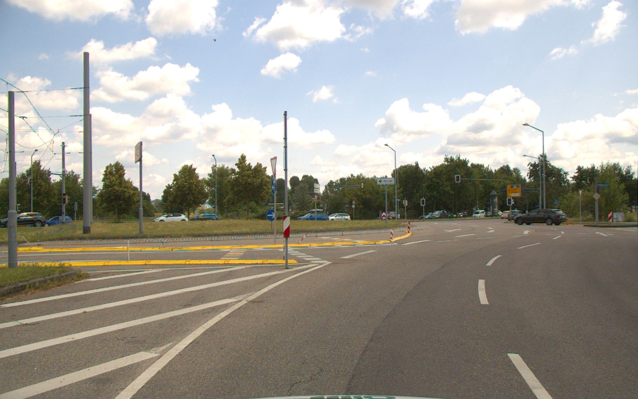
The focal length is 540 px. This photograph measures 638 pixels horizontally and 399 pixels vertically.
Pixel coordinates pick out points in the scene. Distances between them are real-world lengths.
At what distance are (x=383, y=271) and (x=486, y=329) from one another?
18.9 feet

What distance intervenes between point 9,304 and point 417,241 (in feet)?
54.1

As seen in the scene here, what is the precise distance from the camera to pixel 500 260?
51.4 ft

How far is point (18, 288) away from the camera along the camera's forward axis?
8.94 metres

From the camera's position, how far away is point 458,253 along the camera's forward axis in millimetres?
17745

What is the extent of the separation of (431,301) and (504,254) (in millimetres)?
9370

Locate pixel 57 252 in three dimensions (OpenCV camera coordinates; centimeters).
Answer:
(-886, 179, 1781)

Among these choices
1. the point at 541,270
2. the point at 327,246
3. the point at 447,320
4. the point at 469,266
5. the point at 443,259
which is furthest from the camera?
the point at 327,246

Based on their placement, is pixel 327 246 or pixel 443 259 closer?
pixel 443 259

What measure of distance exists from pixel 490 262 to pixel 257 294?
26.4ft

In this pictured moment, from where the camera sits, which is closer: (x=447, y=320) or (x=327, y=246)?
(x=447, y=320)

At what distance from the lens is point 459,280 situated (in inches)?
446

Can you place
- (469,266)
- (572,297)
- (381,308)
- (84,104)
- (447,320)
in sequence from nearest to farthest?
1. (447,320)
2. (381,308)
3. (572,297)
4. (469,266)
5. (84,104)

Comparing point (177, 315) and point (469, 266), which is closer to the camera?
point (177, 315)

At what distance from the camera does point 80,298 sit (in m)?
8.82

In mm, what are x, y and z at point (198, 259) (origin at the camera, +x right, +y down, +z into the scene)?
(-3596, 1723, 15299)

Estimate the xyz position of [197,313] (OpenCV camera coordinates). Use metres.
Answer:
(-1.82, 1.60, 7.73)

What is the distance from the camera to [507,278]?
38.6 feet

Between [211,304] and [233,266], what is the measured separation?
504cm

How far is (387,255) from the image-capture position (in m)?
16.7

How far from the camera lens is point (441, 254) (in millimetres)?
17199

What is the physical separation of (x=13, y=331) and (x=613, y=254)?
55.9ft

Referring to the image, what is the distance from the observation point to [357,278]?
37.9 ft
